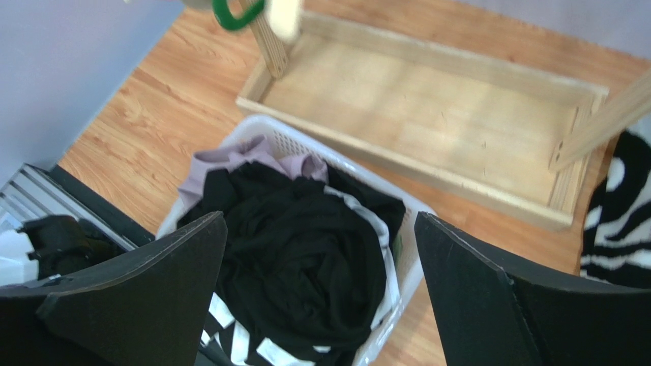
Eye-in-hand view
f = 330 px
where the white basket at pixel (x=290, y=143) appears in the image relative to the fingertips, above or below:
above
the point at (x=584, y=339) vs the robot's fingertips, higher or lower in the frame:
lower
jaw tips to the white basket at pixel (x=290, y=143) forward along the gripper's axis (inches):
12
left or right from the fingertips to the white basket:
left
